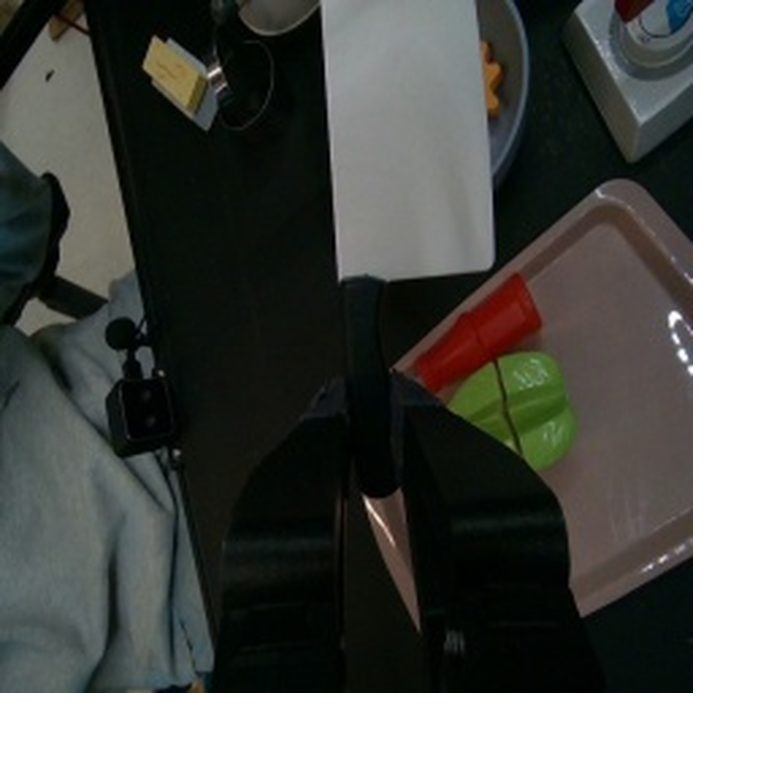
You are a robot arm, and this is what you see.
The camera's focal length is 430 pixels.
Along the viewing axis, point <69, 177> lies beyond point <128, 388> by 132 cm.
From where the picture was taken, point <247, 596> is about 7 cm away.
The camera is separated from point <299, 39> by 36 cm.
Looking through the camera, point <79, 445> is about 53 cm away.
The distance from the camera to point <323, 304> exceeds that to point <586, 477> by 9 cm.
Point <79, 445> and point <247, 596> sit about 56 cm from each other.
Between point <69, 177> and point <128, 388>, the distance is 170 cm.
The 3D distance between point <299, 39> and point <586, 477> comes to 33 cm.
